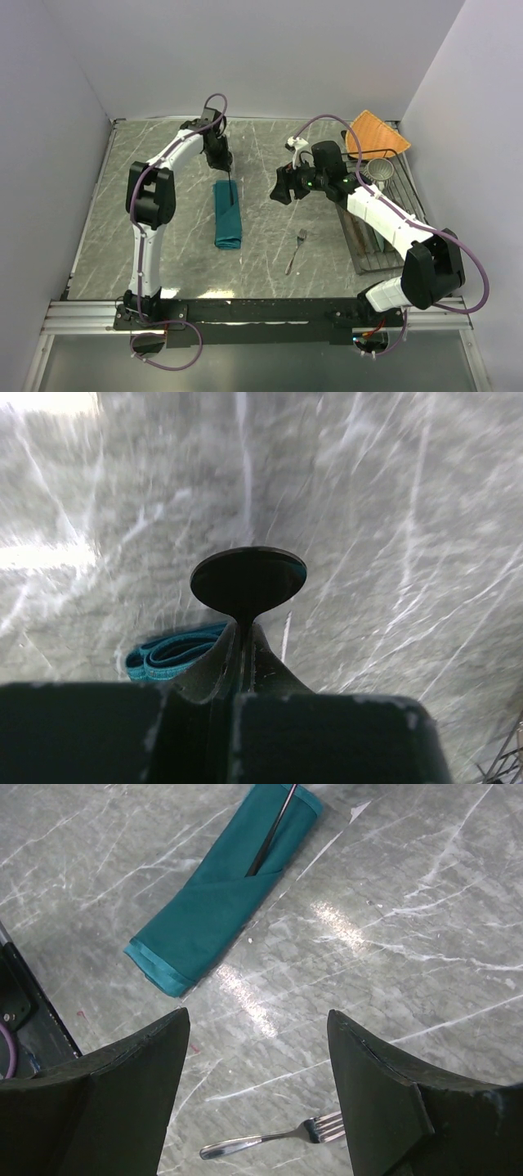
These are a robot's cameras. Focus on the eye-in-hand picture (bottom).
* **range to the table at (408, 947):** 0.283 m
* **depth order point (348, 1042) vs point (336, 900) - farther:** point (336, 900)
* **farther from camera (point (189, 1139) vs point (116, 1045)):** point (189, 1139)
* **front-most of point (292, 1069), point (14, 877):** point (292, 1069)
* **real distance the table at (408, 947) to the napkin at (220, 906):** 0.183 m
* **distance camera to point (480, 962):** 0.264 m
* **the fork at (270, 1137) camera range:** 0.312 m
